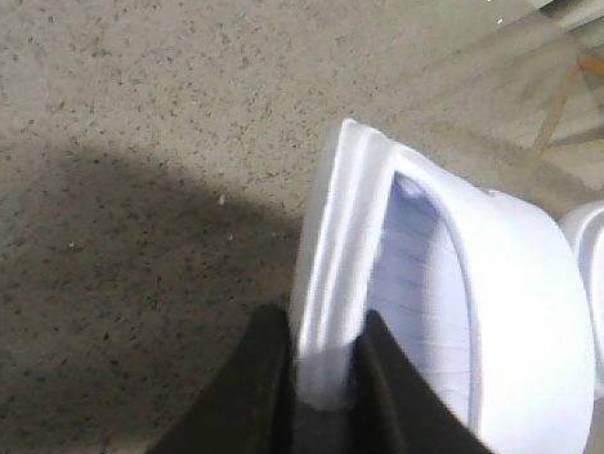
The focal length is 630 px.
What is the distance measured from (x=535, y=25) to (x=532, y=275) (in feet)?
2.56

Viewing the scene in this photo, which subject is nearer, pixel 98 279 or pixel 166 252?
pixel 98 279

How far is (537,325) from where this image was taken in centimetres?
13.1

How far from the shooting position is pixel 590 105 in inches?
36.67

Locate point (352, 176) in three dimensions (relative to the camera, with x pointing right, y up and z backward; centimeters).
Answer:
(0.9, 1.0, -11.8)

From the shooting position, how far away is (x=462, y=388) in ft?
0.59

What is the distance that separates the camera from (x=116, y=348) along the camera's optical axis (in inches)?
9.20

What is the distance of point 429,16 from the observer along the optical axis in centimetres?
55.4

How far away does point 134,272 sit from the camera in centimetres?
24.7

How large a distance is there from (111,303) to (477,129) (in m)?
0.41

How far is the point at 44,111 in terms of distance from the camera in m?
0.24

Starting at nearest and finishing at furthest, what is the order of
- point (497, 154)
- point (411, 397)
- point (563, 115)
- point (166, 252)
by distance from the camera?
1. point (411, 397)
2. point (166, 252)
3. point (497, 154)
4. point (563, 115)

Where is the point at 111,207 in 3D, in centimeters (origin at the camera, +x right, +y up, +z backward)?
(-7.3, 0.8, -24.7)

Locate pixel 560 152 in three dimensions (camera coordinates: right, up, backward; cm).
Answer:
(30.7, 8.8, -74.4)

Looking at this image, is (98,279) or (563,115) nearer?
(98,279)

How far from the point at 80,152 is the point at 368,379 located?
185 mm

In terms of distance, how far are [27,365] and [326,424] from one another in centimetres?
14.5

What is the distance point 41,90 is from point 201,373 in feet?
0.41

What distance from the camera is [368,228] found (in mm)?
108

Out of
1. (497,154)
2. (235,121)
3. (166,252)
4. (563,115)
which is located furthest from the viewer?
(563,115)

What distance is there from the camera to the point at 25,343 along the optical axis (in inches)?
8.28

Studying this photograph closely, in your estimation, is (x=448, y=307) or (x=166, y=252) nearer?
(x=448, y=307)

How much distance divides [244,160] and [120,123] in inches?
2.74
